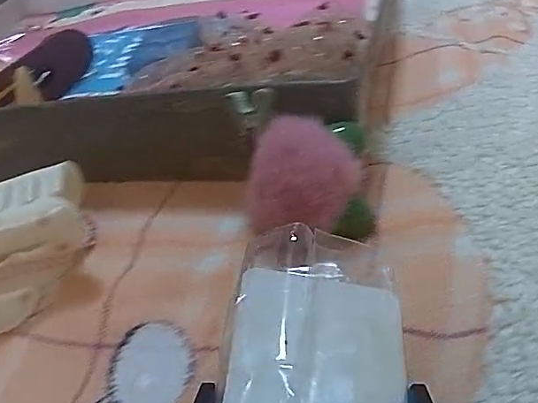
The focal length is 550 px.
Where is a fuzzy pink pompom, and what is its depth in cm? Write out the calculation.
Location: (303, 172)
Edges: (249, 176), (364, 176)
Span in pixels = 364 - 249 = 115 px
True span ≈ 3.2 cm
Distance from the camera = focal length · true span / span in pixels = 550 · 3.2 / 115 = 15.3 cm
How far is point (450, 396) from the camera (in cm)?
11.9
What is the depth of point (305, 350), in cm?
11.2
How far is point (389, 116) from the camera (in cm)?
20.5
